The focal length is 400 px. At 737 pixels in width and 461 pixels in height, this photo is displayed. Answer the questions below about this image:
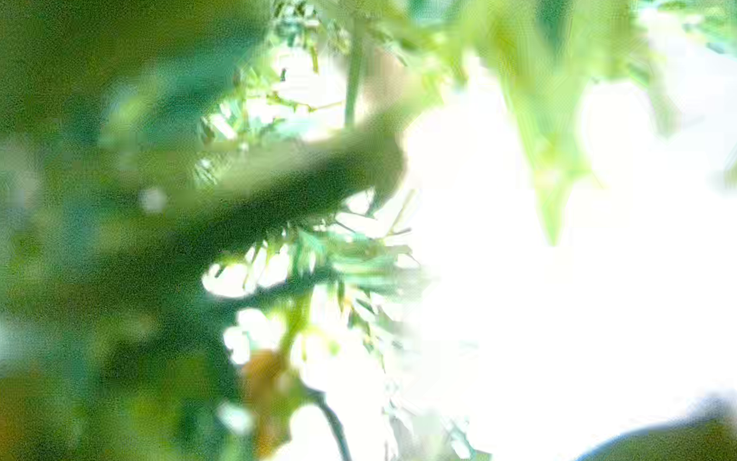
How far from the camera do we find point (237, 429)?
0.098 meters

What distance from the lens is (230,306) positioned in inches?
4.19

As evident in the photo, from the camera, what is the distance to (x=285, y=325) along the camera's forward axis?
12.9 centimetres

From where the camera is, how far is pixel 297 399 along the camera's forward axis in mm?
127

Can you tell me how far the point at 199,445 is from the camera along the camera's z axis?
0.258 ft
